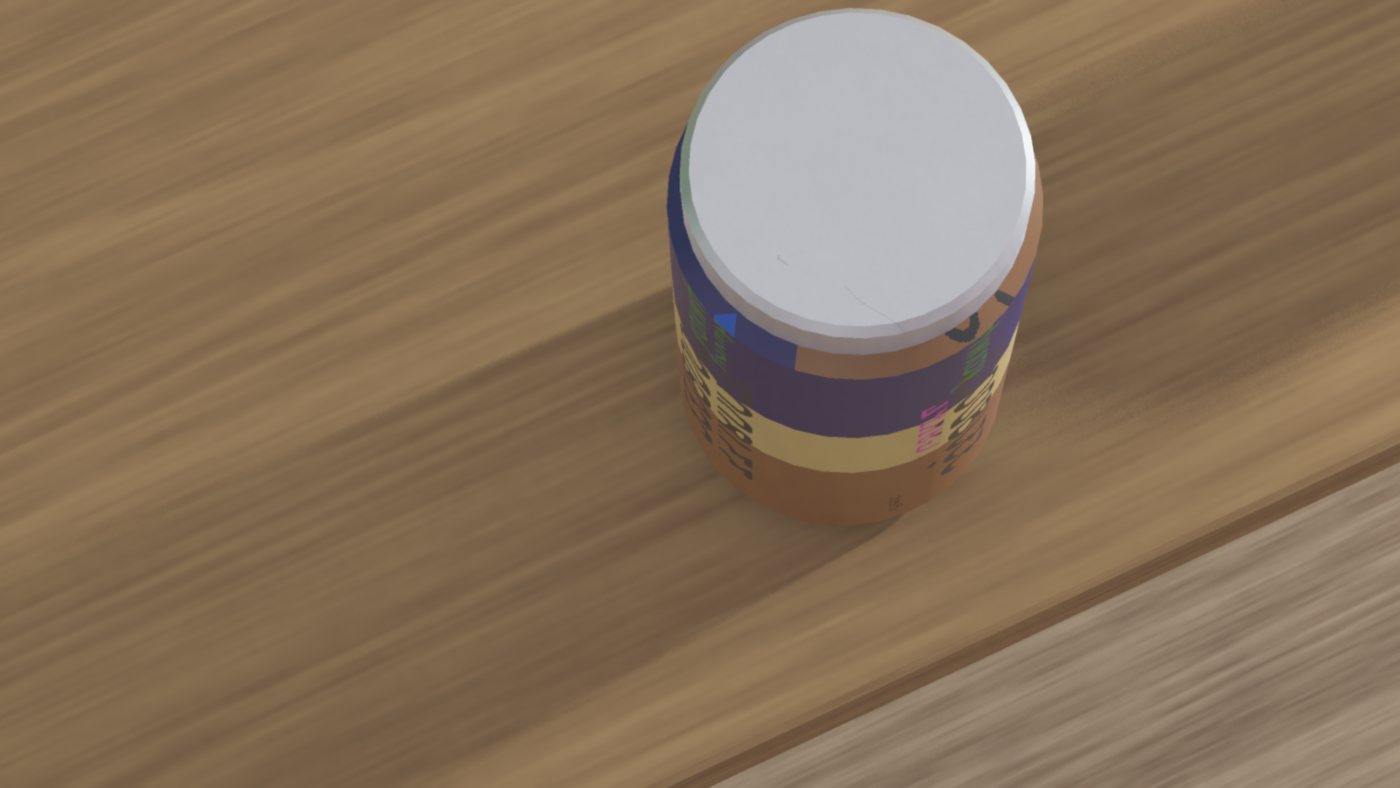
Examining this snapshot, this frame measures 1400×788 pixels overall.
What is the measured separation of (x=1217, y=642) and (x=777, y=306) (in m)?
1.078

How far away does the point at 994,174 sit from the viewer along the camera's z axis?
658 millimetres

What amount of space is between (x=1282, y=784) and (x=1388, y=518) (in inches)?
6.45

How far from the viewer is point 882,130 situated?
0.661m

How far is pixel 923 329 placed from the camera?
651mm

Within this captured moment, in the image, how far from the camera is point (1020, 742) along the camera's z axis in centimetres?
166.6

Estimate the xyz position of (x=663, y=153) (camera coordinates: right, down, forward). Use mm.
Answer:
(-10, -64, 817)

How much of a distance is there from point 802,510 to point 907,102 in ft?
0.469

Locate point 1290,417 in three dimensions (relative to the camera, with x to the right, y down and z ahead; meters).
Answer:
(0.153, 0.006, 0.792)

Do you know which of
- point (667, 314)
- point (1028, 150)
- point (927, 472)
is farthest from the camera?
point (667, 314)

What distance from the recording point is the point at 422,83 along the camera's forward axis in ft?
2.706

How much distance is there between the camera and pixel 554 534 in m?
0.785

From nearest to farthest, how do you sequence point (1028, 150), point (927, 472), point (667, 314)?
point (1028, 150) → point (927, 472) → point (667, 314)

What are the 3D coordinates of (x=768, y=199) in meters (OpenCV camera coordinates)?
(0.015, -0.042, 0.657)

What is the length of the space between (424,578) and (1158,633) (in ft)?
3.153

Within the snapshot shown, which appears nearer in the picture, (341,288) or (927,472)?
(927,472)

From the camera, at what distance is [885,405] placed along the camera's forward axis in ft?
2.246

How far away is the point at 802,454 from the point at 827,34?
0.356ft

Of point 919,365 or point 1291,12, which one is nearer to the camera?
point 919,365

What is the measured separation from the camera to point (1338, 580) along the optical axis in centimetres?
169.1

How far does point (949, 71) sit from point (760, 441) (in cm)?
11.1

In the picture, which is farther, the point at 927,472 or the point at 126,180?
the point at 126,180

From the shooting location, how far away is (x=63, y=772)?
768 millimetres
